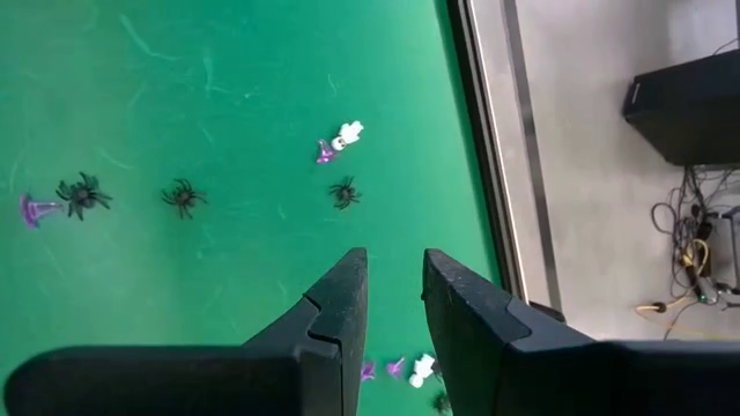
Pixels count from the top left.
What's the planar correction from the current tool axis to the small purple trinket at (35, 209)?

You'd move 24.7cm to the left and 4.0cm down.

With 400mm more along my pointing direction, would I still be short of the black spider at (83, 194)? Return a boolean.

False

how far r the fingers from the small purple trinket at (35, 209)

The gap is 29.2cm.

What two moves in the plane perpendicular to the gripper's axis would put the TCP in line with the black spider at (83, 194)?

You'd move 22.2cm to the left and 3.4cm down.

